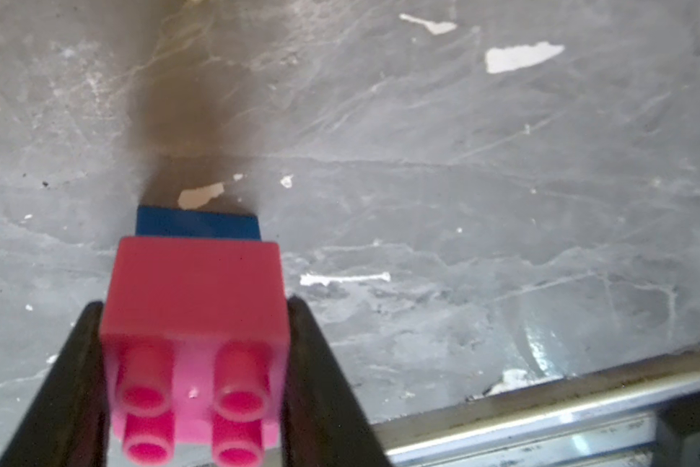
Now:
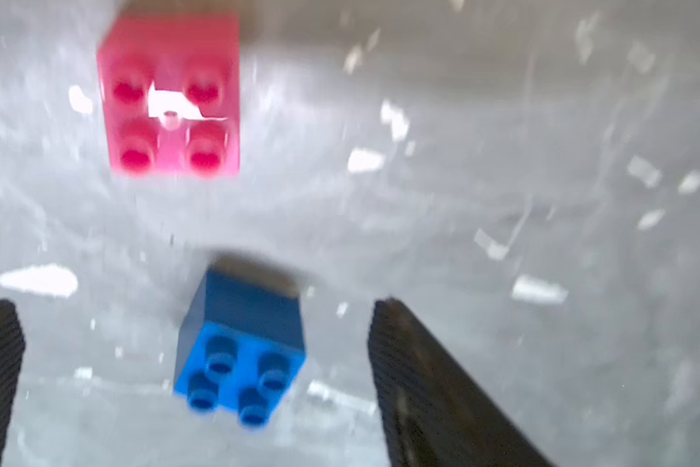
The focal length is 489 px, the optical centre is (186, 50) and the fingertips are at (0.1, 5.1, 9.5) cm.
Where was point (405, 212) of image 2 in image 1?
[294, 25]
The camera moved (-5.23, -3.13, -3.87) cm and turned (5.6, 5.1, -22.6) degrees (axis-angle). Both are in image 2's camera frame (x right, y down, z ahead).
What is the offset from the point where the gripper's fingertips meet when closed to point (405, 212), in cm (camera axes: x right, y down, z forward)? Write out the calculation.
Same point in image 1: (294, 25)
Lens distortion: small
Without the rotation = (294, 25) rotated by (-5.6, -5.1, 22.6) degrees = (243, 106)
Disparity in x = 243 - 405 = -162 px
Pixels from centre = 243 - 186 = 57 px
Depth = (focal length * move right - pixels from centre * move ahead) / disparity = (489 * (-5.23) - 57 * (-3.87)) / (-162) = (-2557.47 - (-220.59)) / (-162) = -2336.88 / (-162) = 14.4 cm
Right of the camera ≈ 6.4 cm
Down from the camera ≈ 4.5 cm
Offset = (right, down, depth) - fingertips = (6.4, 4.5, 14.4) - (0.1, 5.1, 9.5) = (6.3, -0.6, 4.9) cm
Between the fingers? no
